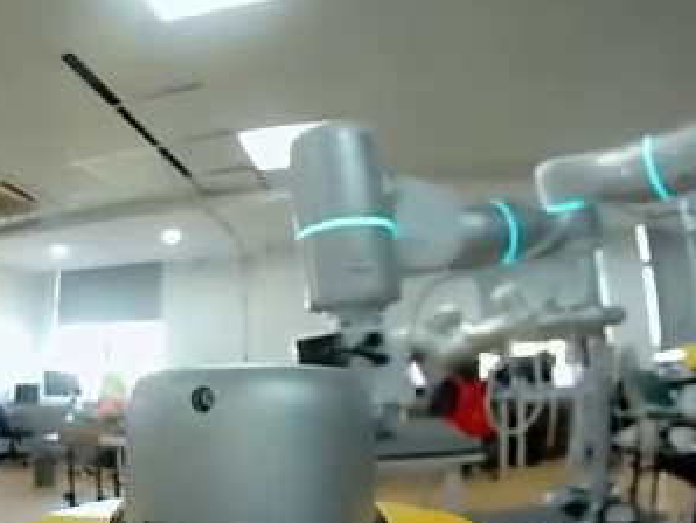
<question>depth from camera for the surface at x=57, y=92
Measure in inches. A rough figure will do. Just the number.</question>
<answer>94</answer>
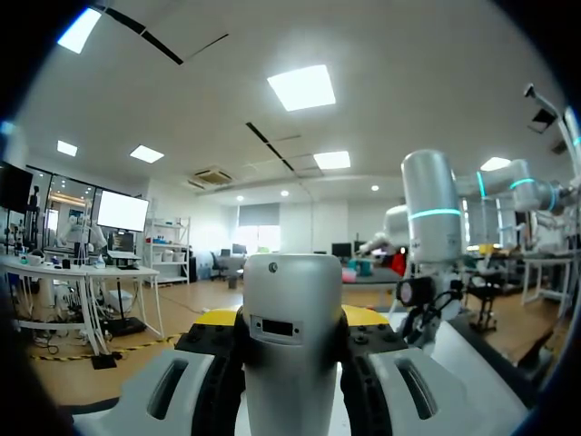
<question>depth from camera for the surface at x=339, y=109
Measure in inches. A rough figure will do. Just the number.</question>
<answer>78</answer>
